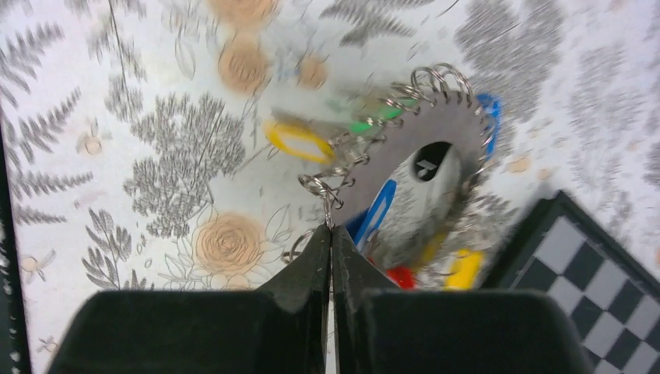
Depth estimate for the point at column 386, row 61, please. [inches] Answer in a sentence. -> The z-distance from the camera to the point at column 386, row 61 is 8.3 in.
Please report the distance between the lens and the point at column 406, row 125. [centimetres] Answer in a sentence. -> The point at column 406, row 125 is at a depth of 15.3 cm.
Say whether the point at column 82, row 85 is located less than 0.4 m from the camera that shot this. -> yes
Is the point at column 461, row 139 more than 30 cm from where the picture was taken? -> no
